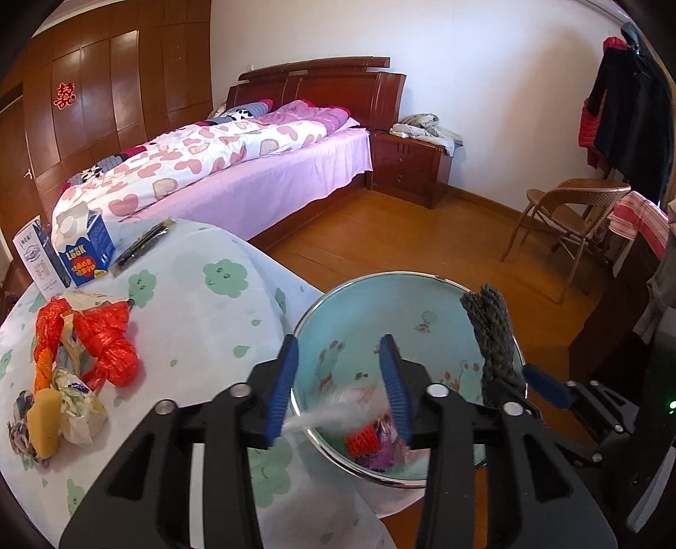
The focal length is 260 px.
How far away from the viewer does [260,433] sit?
61 mm

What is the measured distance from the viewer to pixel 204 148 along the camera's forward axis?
0.94 metres

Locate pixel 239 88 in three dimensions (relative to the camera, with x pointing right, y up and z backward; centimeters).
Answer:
(-111.3, 213.3, -220.2)

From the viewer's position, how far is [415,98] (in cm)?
160.3

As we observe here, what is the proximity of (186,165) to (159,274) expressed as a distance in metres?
0.86

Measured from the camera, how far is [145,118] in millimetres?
2068

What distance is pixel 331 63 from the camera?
1631mm

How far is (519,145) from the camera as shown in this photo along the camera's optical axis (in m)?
1.38

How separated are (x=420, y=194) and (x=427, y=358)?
5.248 feet

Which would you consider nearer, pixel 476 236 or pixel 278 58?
pixel 476 236

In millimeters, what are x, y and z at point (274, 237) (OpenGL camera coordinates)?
(-330, 207, -1310)

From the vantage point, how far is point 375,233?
1466 mm

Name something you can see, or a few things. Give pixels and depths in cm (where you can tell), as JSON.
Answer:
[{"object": "white box", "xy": [38, 258]}, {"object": "bed", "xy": [254, 161], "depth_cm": 110.6}, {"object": "light blue basin", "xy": [423, 313], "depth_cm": 30.6}, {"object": "dark wrapper", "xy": [142, 247], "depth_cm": 28.9}, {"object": "clear plastic bag", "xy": [334, 416]}, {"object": "dark grey woven scrap", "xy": [490, 334], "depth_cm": 18.4}]

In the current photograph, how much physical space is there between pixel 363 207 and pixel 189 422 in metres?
1.72

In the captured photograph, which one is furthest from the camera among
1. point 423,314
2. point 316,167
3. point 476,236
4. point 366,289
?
point 476,236

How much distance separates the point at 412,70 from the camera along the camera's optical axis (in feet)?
4.80

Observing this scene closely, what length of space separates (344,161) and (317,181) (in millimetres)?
274

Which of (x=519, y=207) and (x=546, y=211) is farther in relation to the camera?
(x=519, y=207)
